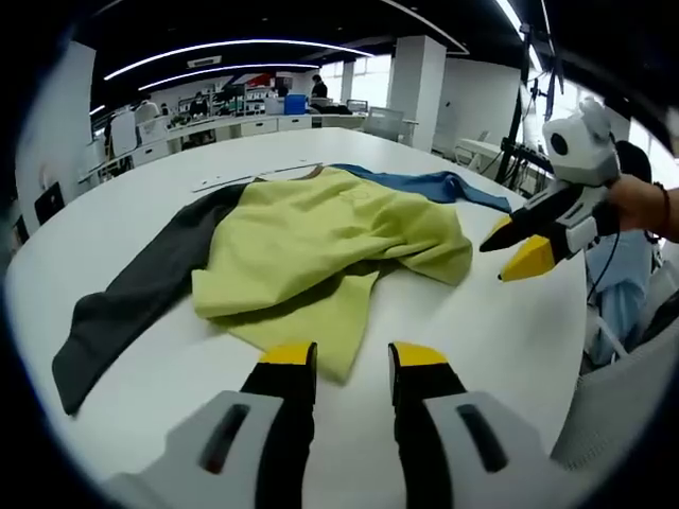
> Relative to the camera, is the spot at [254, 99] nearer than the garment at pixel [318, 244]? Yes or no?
no
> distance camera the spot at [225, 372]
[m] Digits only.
0.113
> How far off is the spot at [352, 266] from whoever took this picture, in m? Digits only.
0.200
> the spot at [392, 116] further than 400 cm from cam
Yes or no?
no
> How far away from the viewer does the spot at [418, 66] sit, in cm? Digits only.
293.4
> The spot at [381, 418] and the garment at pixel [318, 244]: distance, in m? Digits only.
0.147
